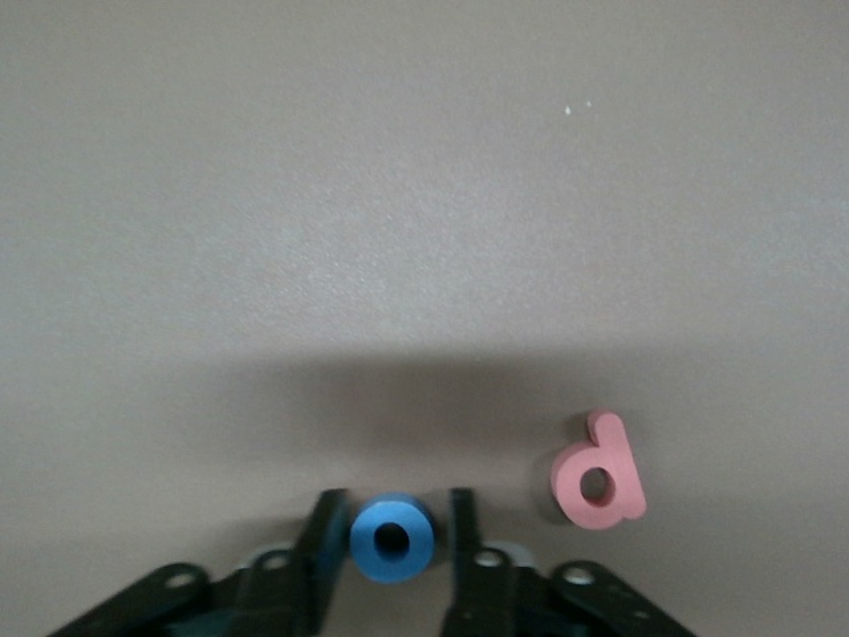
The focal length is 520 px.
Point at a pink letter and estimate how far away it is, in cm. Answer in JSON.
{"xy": [608, 454], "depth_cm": 15.3}
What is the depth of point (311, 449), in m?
0.16
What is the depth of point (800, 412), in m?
0.16
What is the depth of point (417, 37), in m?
0.16
